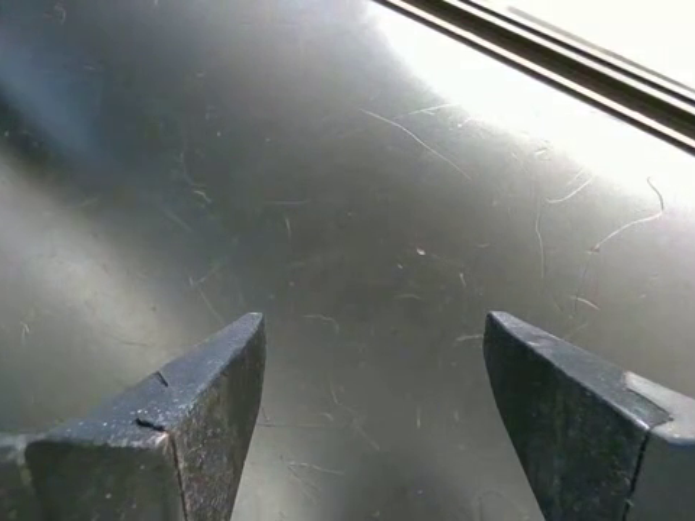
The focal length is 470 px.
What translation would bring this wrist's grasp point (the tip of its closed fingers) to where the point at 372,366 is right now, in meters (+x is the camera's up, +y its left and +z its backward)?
(-0.046, -0.006, -0.178)

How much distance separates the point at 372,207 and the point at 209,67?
220 mm

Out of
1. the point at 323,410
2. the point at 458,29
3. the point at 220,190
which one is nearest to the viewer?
the point at 323,410

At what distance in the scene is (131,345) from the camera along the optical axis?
0.31 meters

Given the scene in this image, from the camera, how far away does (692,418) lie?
0.207 ft

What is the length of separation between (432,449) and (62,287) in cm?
27.6

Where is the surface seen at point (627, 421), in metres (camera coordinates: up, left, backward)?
(-0.022, -0.038, -0.064)

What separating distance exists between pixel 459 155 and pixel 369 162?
0.221 feet

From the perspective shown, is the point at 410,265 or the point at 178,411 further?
the point at 410,265

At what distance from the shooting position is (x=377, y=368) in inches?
11.30

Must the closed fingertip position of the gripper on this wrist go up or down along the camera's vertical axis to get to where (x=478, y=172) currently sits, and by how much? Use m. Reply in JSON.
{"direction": "up", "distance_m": 0.082}

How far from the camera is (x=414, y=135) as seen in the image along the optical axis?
368mm

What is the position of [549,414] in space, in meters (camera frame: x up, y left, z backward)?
(-0.027, -0.035, -0.083)

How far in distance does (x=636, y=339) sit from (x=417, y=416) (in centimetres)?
13.9

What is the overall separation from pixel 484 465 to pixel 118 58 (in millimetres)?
468

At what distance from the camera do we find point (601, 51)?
37.4 cm

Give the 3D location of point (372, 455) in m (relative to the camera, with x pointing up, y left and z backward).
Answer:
(-0.109, -0.014, -0.264)

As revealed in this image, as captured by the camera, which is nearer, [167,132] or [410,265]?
[410,265]

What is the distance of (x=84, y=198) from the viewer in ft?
1.22

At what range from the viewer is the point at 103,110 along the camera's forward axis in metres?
0.42

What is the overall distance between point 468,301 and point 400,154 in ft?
0.42

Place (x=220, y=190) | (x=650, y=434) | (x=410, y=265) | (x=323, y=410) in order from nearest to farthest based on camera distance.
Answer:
(x=650, y=434) < (x=323, y=410) < (x=410, y=265) < (x=220, y=190)

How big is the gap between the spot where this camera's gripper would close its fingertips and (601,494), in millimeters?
51

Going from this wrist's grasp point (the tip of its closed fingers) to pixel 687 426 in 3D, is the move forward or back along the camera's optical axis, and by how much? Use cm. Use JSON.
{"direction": "back", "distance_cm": 4.8}

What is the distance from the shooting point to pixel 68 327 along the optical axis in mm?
320

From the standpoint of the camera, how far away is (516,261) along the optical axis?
0.31 metres
